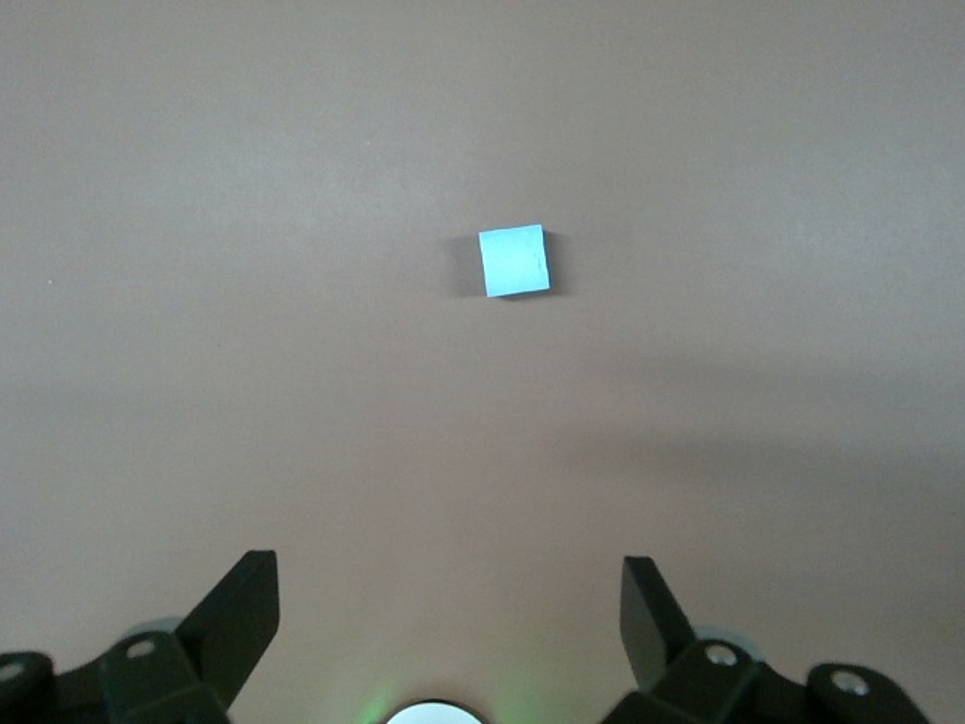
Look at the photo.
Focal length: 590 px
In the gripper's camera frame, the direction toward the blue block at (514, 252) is up.
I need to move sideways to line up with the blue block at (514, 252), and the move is 3.5 cm to the right.
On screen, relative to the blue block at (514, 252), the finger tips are lower.
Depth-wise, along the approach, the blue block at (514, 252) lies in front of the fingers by 39.0 cm.
